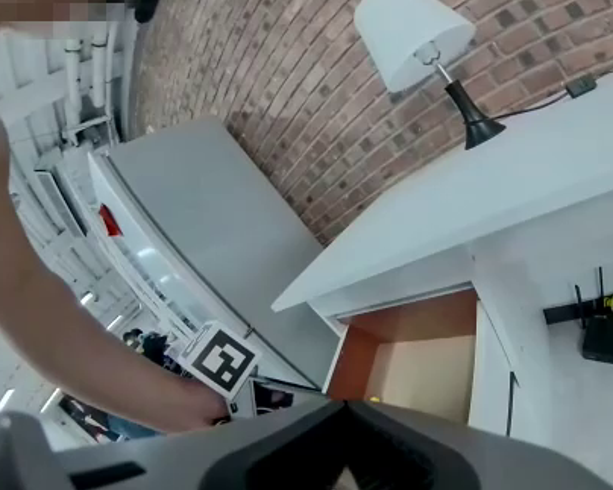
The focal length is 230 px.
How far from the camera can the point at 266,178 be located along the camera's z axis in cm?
104.8

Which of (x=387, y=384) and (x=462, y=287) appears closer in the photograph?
(x=462, y=287)

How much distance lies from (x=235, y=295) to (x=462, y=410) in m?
0.720

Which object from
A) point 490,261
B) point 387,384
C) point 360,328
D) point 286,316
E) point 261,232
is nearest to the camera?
point 490,261

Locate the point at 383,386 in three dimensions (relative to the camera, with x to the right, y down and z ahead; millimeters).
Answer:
(147, 279, 383)

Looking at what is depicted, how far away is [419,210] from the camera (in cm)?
27.0

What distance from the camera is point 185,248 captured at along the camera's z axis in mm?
750

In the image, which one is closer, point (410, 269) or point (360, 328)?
point (410, 269)

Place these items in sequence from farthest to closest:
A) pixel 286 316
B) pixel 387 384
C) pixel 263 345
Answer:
pixel 286 316, pixel 263 345, pixel 387 384

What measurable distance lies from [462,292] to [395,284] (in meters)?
0.088

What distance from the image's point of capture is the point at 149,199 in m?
0.745

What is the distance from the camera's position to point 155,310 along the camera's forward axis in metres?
1.837

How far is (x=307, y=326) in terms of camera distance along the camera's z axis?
2.800 feet

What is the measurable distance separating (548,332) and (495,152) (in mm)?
792

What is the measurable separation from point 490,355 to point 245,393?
0.293 metres

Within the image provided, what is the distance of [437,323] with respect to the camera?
0.317 m

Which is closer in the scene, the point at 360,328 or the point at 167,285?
the point at 360,328

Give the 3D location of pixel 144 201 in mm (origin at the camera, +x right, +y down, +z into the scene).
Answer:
(-545, -164, 736)

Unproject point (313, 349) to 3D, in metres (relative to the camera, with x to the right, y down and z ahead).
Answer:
(0.017, 0.398, 0.823)

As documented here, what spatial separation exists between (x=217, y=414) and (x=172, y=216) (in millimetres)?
723

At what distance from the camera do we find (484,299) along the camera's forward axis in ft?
0.701

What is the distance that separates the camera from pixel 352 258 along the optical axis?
29.9cm

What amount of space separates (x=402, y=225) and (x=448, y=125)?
538mm
